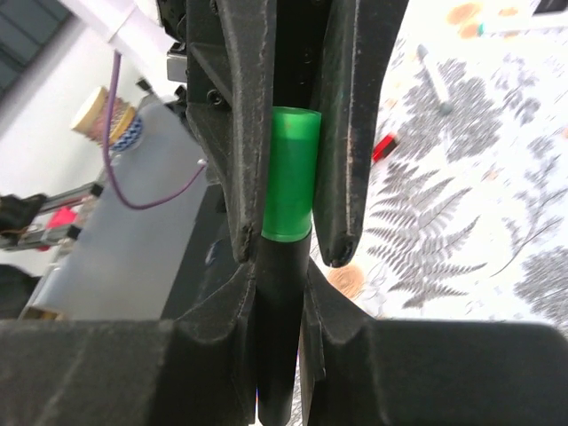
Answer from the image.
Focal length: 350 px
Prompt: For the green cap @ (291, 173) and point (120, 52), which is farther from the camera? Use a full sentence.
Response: Given the green cap @ (291, 173) and point (120, 52), the farther one from the lens is point (120, 52).

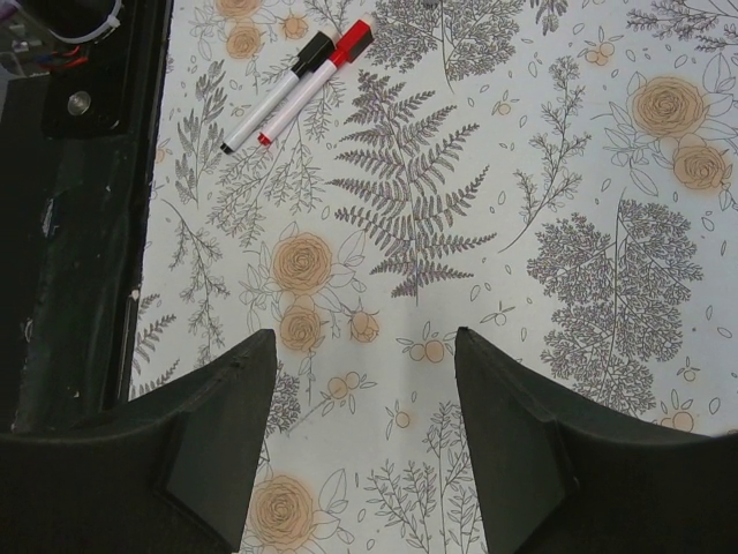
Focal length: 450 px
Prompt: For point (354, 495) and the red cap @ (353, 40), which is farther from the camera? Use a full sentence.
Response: Given point (354, 495) and the red cap @ (353, 40), the farther one from the lens is the red cap @ (353, 40).

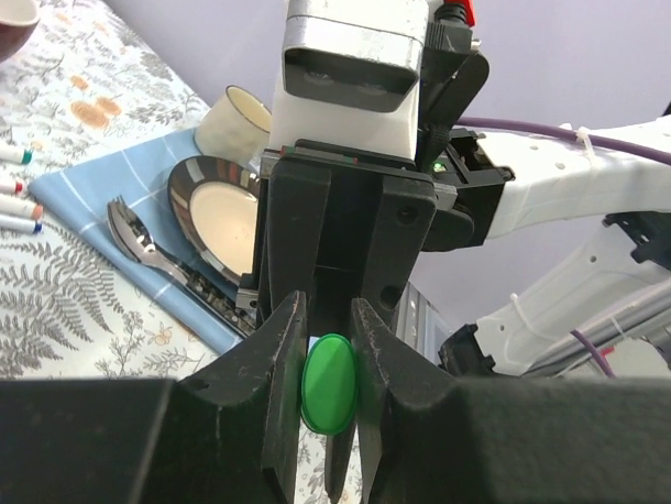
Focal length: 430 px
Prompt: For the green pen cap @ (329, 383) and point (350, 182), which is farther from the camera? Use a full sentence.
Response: Given the green pen cap @ (329, 383) and point (350, 182), the farther one from the lens is point (350, 182).

